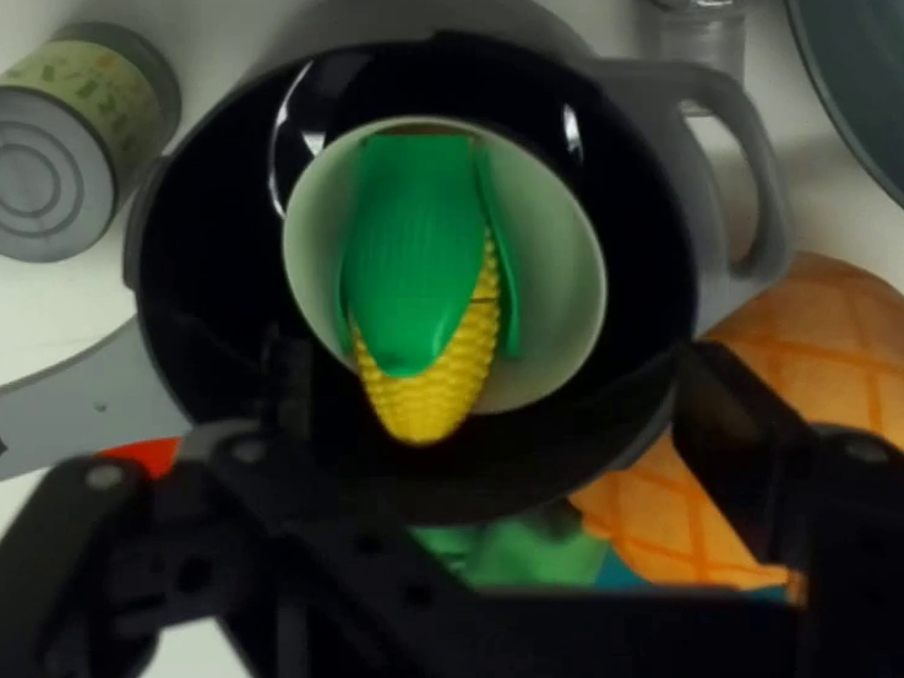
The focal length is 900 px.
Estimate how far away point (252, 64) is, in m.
0.253
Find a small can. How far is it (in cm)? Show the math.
Position in the image: (49, 141)
Edges: (9, 69), (114, 215)
Size in the image = √((114 − 9)² + (215 − 69)²) = 180 px
Actual size ≈ 4.0 cm
Distance from the camera = focal length × actual size / size in the image = 900 × 4.0 / 180 = 20.0 cm
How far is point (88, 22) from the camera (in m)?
0.251
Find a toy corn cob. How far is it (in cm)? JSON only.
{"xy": [424, 297], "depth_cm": 17.5}
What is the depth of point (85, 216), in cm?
21.1
